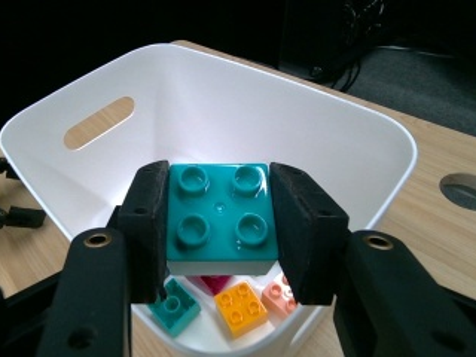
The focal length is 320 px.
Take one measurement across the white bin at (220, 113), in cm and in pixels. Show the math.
Physical size ~ 27.5 cm
Opposite edges: (0, 145), (408, 132)
Apparent size = sqrt((408 - 0)**2 + (145 - 132)**2) = 408 px
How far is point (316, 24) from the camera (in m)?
1.351
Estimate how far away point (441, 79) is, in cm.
144.0
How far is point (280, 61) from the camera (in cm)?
158.6
